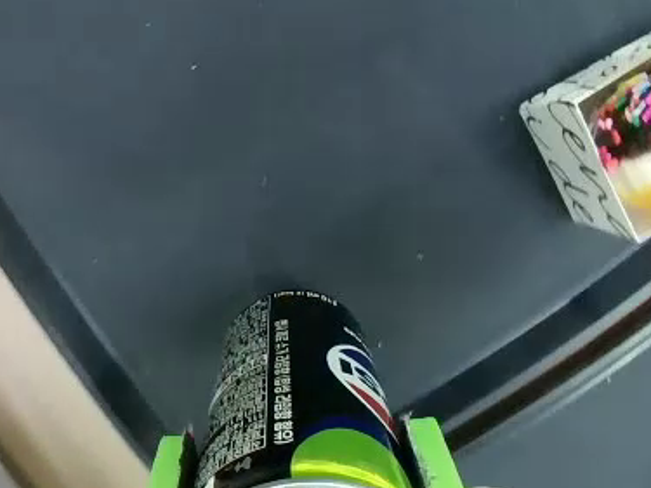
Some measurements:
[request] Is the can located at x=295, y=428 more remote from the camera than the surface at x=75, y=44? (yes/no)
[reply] no
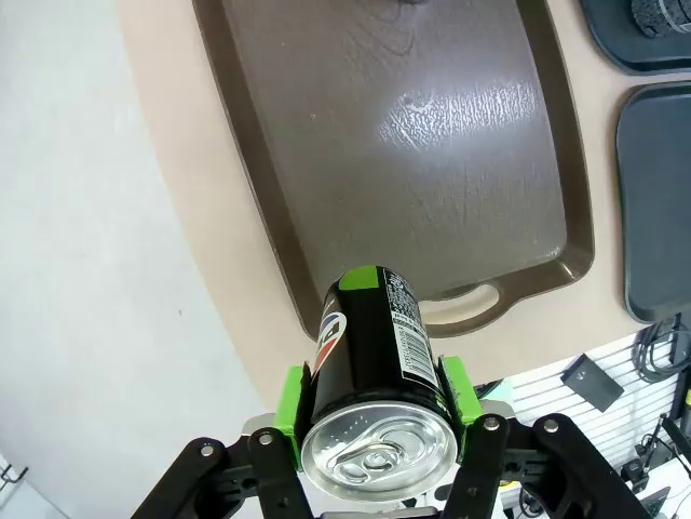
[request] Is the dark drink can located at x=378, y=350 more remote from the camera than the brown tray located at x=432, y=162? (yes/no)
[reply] no
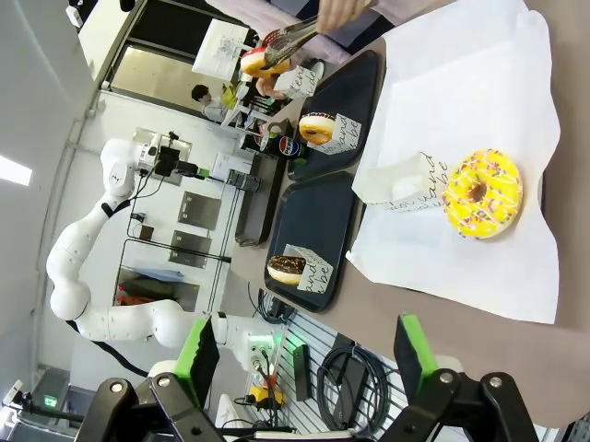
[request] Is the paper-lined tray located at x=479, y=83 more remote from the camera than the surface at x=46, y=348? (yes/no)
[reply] no
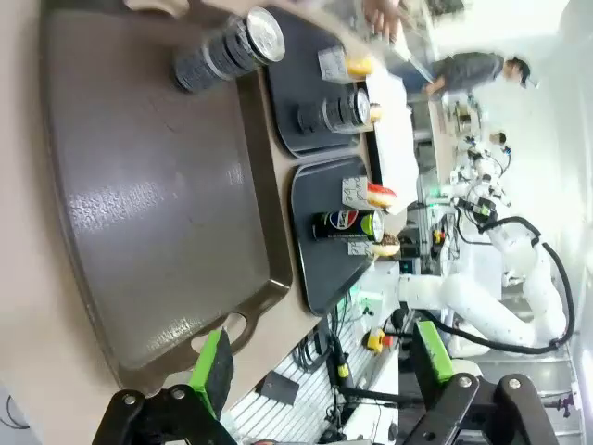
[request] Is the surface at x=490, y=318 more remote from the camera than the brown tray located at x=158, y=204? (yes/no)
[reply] yes
